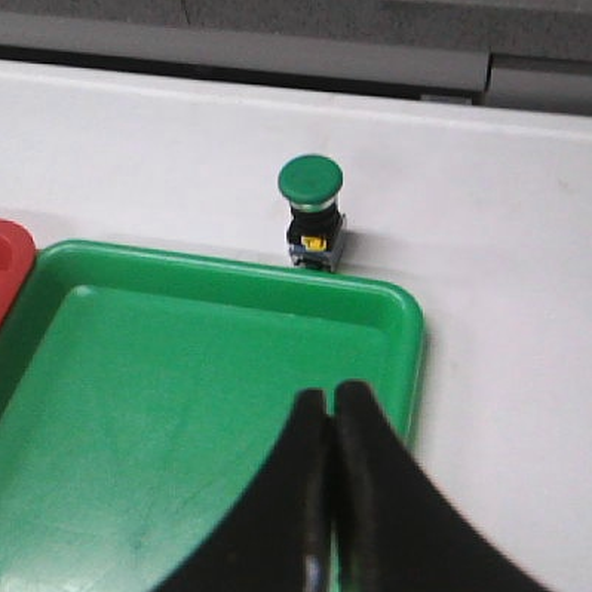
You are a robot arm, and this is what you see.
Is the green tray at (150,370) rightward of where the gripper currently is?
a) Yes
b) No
b) No
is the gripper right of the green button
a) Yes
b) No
a) Yes
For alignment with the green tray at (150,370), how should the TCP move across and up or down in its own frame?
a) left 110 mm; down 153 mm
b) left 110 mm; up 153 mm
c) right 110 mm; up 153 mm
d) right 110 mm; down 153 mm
a) left 110 mm; down 153 mm
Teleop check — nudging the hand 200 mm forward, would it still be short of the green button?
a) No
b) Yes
b) Yes
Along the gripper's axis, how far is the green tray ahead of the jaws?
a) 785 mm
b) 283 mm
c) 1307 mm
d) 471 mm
b) 283 mm
